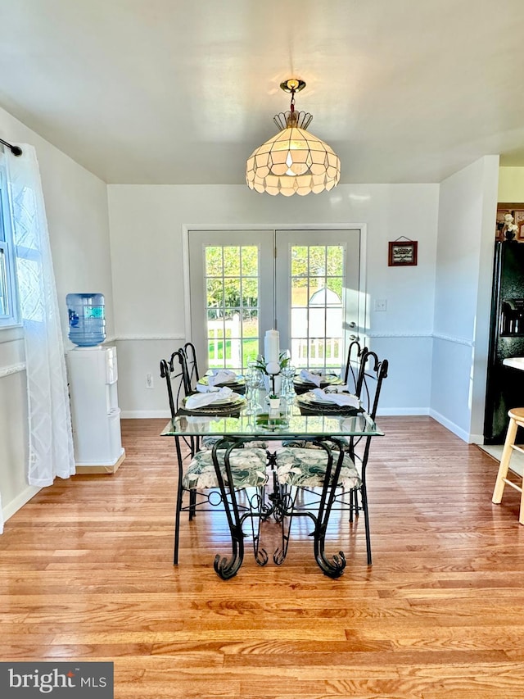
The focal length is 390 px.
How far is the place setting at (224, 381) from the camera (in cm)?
257.6
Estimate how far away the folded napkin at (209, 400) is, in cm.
204.1
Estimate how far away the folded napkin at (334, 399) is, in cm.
202.9
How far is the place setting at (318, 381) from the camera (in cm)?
256.8
